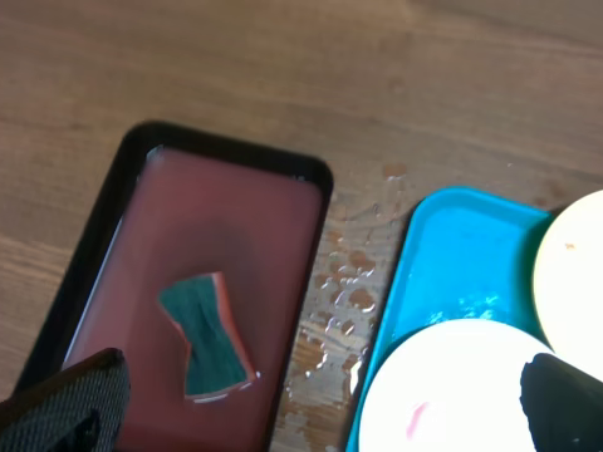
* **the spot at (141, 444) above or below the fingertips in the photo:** below
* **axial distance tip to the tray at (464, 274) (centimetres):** 24
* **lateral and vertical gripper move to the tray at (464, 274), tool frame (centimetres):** right 12, down 13
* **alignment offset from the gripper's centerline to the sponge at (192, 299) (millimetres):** left 105, down 119
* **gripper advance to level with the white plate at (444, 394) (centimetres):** 17
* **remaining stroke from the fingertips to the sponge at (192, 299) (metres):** 0.19
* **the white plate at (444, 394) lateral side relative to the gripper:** right
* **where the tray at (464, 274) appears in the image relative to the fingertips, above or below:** above
